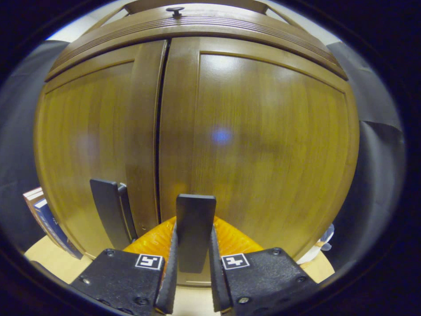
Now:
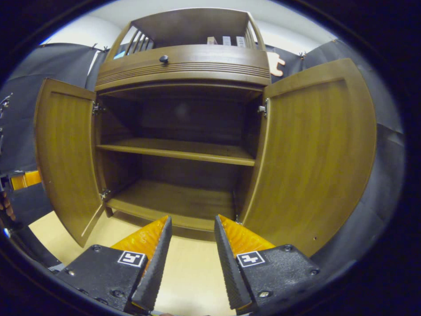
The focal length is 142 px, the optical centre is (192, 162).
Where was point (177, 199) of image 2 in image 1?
hidden
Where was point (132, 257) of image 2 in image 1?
on the gripper
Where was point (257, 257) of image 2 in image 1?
on the gripper
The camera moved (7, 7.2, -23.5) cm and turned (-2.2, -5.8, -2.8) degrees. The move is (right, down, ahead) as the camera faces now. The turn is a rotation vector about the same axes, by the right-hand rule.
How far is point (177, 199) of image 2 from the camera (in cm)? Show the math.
Same point in image 1: hidden, so can't triangulate
Estimated depth ≈ 63.6 cm
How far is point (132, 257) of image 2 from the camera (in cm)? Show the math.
Same point in image 1: it moves with the camera, so can't triangulate
Estimated depth ≈ 6.2 cm
